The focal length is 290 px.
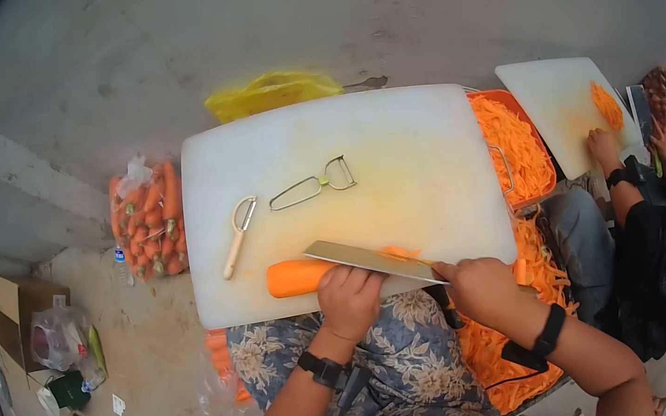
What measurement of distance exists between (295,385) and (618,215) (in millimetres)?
712

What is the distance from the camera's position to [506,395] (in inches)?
18.71

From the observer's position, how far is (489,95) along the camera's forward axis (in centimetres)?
62.6

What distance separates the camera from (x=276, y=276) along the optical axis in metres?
0.387

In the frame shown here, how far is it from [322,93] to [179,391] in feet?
3.416

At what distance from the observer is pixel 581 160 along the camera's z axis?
0.522 m

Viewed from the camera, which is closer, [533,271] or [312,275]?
[312,275]

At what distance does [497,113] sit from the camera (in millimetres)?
573

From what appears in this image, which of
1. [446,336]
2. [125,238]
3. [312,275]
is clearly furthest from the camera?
[125,238]

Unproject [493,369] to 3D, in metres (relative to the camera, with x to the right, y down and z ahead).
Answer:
(0.345, 0.341, 0.475)

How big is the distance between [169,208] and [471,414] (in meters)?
0.887

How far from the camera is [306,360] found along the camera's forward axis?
0.348 metres

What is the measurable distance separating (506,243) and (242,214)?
441 millimetres

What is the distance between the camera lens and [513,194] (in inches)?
21.66

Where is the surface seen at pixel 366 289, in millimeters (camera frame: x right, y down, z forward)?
(43, 104, 354)

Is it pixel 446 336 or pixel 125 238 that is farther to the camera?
pixel 125 238

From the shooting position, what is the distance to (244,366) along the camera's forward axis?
42.5cm

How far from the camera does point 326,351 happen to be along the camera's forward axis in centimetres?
35.2

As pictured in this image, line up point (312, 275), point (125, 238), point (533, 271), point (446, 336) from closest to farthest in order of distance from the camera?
point (312, 275), point (446, 336), point (533, 271), point (125, 238)

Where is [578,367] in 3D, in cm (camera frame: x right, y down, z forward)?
(27.2, 16.7, 19.2)

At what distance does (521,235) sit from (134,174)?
993 mm

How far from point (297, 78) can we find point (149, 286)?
86.2 cm
